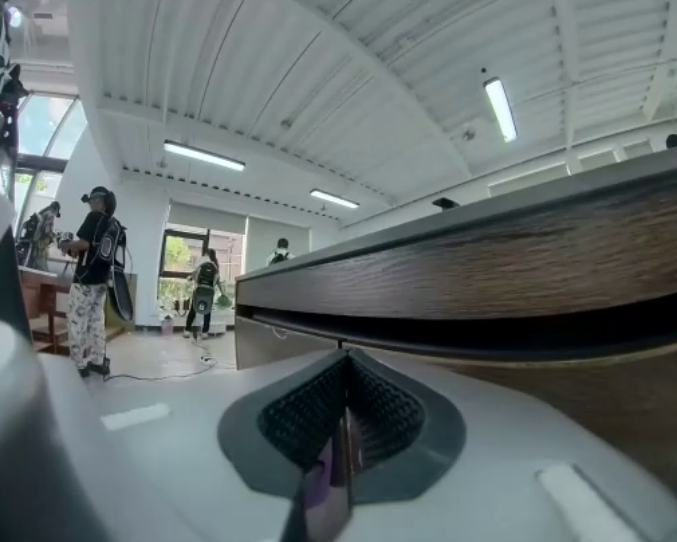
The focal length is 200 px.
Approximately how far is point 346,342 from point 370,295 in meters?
0.06

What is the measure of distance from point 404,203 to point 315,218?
2397 mm

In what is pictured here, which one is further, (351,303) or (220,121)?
(220,121)

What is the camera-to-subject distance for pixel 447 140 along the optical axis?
7.652ft

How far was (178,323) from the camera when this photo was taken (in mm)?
3215

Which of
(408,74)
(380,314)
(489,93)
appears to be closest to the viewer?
(380,314)

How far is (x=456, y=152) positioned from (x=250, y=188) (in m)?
4.00

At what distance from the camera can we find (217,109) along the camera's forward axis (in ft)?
6.12

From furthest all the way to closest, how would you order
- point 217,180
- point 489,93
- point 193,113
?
point 217,180 → point 193,113 → point 489,93

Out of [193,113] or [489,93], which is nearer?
[489,93]

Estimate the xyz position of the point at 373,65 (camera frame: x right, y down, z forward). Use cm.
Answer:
(30.2, -187.6, 130.2)

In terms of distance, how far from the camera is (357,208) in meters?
4.75

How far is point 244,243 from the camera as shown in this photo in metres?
4.42

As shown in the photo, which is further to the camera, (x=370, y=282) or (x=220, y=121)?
(x=220, y=121)

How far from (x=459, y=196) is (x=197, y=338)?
5353 millimetres

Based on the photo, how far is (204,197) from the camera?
374.9 centimetres

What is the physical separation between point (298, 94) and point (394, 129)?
1397 mm

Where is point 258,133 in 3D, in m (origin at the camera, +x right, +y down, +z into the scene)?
(-1.167, -1.908, 2.397)

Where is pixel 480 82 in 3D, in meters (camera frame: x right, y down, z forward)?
(1.628, -2.122, 1.425)

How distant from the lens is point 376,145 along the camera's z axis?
2.74 metres

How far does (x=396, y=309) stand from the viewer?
5.81 inches

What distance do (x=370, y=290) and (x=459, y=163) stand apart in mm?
3769

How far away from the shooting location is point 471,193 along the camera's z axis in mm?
3332
